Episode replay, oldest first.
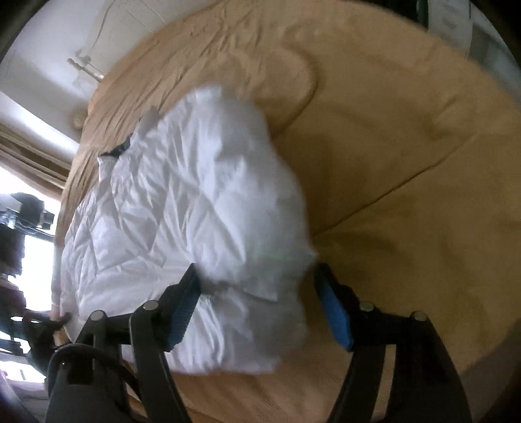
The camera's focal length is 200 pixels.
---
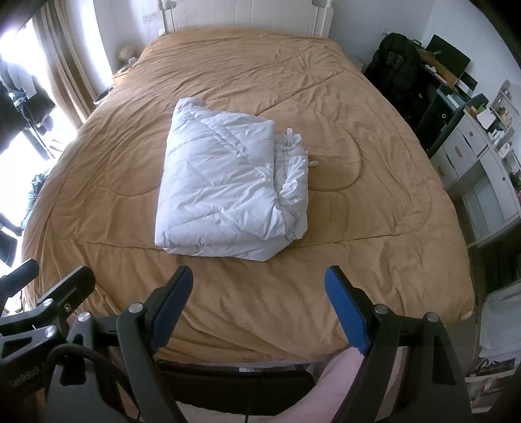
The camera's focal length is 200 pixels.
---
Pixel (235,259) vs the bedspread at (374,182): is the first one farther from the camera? no
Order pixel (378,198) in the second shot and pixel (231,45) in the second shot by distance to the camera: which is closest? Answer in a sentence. In the comparison between pixel (378,198) in the second shot and pixel (231,45) in the second shot, the closer to the camera is pixel (378,198) in the second shot.
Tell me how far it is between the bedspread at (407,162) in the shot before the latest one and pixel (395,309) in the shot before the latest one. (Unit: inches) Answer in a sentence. Measured in 3D, the distance from the bedspread at (407,162) in the shot before the latest one to pixel (395,309) in the shot before the latest one is 5.3in.
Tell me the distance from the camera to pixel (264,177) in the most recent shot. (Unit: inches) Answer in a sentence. By my estimate, pixel (264,177) in the most recent shot is 13.8in from the camera.
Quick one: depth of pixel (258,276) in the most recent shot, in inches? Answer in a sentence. The camera is separated from pixel (258,276) in the most recent shot by 14.0in.
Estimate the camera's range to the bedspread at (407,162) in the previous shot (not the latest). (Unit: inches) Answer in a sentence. The bedspread at (407,162) in the previous shot (not the latest) lies at roughly 5.9in from the camera.
